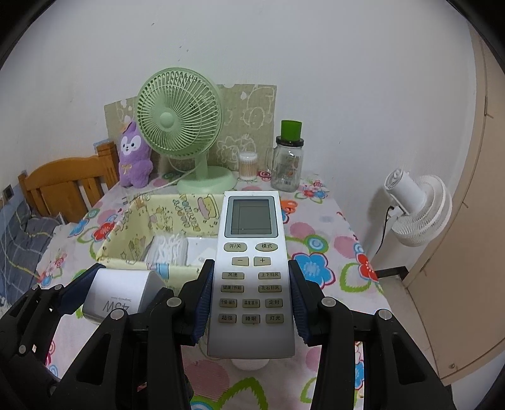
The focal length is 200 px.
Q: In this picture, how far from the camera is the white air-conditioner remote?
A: 91mm
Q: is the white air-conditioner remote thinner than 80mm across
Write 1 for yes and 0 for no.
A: 1
